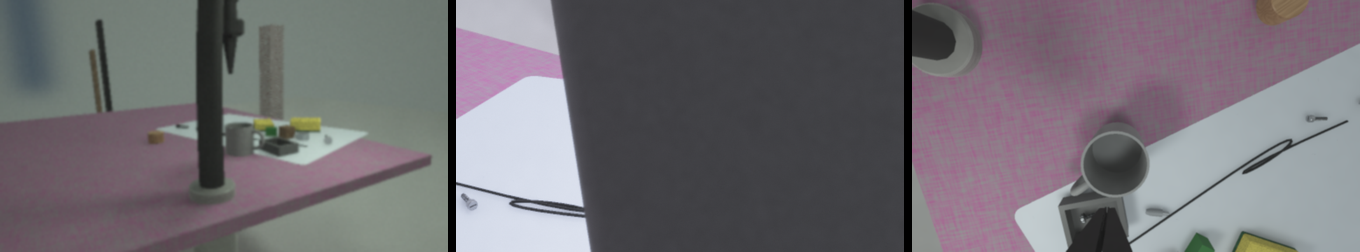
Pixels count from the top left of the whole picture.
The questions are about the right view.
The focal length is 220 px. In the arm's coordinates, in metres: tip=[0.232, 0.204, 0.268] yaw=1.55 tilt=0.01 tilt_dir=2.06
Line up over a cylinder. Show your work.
Cylinder: pixel (1278, 10)
Spot straight below the gripper: (1118, 135)
Gap right in the image ≈ 0.211 m
Gap up in the image ≈ 0.165 m
Image right, in the arm's axes = (cos(yaw), sin(yaw)) = (cos(1.55), sin(1.55)) = (0.021, 1.000)
Image up, in the arm's axes = (-sin(yaw), cos(yaw)) = (-1.000, 0.021)
Move = gap right · image right + gap up · image up = 0.211 · (0.021, 1.000) + 0.165 · (-1.000, 0.021) = (-0.161, 0.214) m
Target = tip + move = (0.232, 0.204) + (-0.161, 0.214) = (0.071, 0.418) m
Length of the move = √((-0.161)² + 0.214²) = 0.268 m
Lined up to begin with (within 0.02 m)? 0.268 ≥ 0.02, so no
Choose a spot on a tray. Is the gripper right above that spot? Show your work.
Tray: pixel (1085, 199)
Spot straight below the gripper: (1118, 135)
Gap right in the image ≈ -0.048 m
Gap up in the image ≈ -0.090 m
Image right, in the arm's axes = (cos(yaw), sin(yaw)) = (cos(1.55), sin(1.55)) = (0.021, 1.000)
Image up, in the arm's axes = (-sin(yaw), cos(yaw)) = (-1.000, 0.021)
Move = gap right · image right + gap up · image up = -0.048 · (0.021, 1.000) + (-0.090) · (-1.000, 0.021) = (0.089, -0.050) m
Target = tip + move = (0.232, 0.204) + (0.089, -0.050) = (0.321, 0.154) m
Length of the move = √(0.089² + (-0.050)²) = 0.102 m
Lined up (within 0.02 m)? 0.102 ≥ 0.02, so no
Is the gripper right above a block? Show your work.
Block: pixel (1199, 244)
Spot straight below the gripper: (1118, 135)
Gap right in the image ≈ 0.122 m
Gap up in the image ≈ -0.169 m
Image right, in the arm's axes = (cos(yaw), sin(yaw)) = (cos(1.55), sin(1.55)) = (0.021, 1.000)
Image up, in the arm's axes = (-sin(yaw), cos(yaw)) = (-1.000, 0.021)
Move = gap right · image right + gap up · image up = 0.122 · (0.021, 1.000) + (-0.169) · (-1.000, 0.021) = (0.172, 0.118) m
Target = tip + move = (0.232, 0.204) + (0.172, 0.118) = (0.404, 0.322) m
Length of the move = √(0.172² + 0.118²) = 0.209 m
Lined up (within 0.02 m)? 0.209 ≥ 0.02, so no
